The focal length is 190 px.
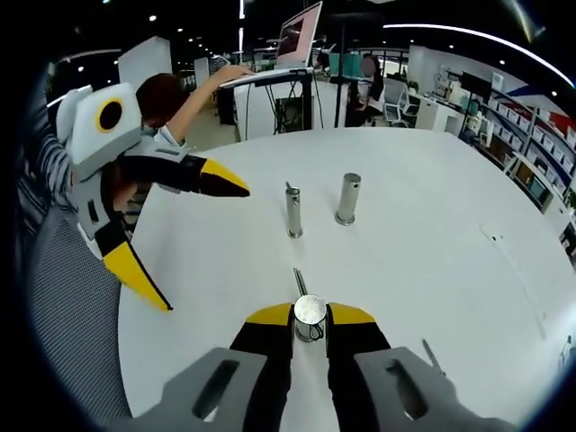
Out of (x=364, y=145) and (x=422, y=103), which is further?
(x=422, y=103)

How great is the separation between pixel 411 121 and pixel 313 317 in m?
3.638

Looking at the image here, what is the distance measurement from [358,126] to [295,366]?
226.1cm

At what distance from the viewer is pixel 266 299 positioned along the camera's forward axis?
0.563 feet

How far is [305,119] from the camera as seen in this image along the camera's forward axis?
69.3 centimetres

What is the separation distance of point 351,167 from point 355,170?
1.0cm

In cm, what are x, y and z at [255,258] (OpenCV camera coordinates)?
(-5.0, 4.3, 20.5)

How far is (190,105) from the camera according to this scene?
33.1 cm

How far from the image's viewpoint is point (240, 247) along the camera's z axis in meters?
0.216

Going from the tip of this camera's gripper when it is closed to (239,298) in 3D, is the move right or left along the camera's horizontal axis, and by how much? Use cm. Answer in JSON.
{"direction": "left", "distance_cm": 6.4}

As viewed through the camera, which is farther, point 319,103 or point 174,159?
point 319,103

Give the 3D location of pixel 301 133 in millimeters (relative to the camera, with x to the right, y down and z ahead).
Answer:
(6, -231, 471)

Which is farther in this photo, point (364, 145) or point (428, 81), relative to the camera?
point (428, 81)

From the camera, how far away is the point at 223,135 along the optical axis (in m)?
2.396

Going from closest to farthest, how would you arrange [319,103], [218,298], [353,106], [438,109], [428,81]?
[218,298] → [319,103] → [353,106] → [438,109] → [428,81]

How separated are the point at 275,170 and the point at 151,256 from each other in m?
0.251

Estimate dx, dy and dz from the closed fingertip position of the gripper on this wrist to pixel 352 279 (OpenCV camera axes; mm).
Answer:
(51, 0, 60)

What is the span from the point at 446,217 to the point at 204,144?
2.713m

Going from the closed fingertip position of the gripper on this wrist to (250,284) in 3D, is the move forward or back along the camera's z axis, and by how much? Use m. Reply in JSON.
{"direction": "forward", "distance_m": 0.057}

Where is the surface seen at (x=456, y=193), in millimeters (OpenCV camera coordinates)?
(331, -55, 296)

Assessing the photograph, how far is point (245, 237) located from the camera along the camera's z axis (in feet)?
0.745

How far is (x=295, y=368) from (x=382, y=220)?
210 mm

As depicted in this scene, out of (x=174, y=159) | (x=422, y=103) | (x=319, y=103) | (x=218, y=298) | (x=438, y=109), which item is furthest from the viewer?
(x=422, y=103)

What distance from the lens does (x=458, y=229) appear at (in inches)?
8.98

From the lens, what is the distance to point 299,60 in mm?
410

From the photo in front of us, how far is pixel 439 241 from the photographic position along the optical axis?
0.215 m

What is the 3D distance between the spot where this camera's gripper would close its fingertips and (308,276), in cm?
6.4
